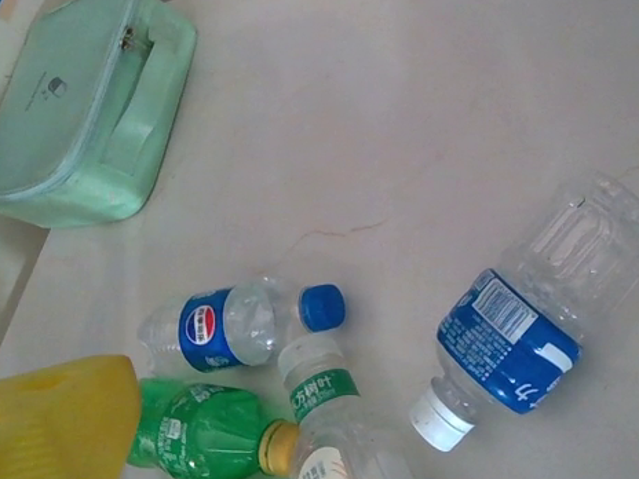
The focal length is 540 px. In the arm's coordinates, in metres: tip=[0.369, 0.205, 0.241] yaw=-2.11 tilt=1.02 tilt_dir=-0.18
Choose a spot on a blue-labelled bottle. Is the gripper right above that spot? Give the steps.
Blue-labelled bottle: at (532, 322)
Going straight down, the gripper lands at: (623, 432)
Gap right in the picture ≈ -0.024 m
Gap up in the picture ≈ 0.045 m
Picture right, in the arm's axes = (cos(yaw), sin(yaw)) = (cos(-2.11), sin(-2.11)) = (-0.513, -0.858)
Picture up, in the arm's axes = (-sin(yaw), cos(yaw)) = (0.858, -0.513)
Move = gap right * picture right + gap up * picture up = -0.024 * (-0.513, -0.858) + 0.045 * (0.858, -0.513) = (0.051, -0.002) m
New position = tip + move = (0.369, 0.205) + (0.051, -0.002) = (0.420, 0.203) m
Distance to move = sqrt(0.051^2 + (-0.002)^2) = 0.051 m
Lined up (within 0.02 m)? 0.051 >= 0.02, so no
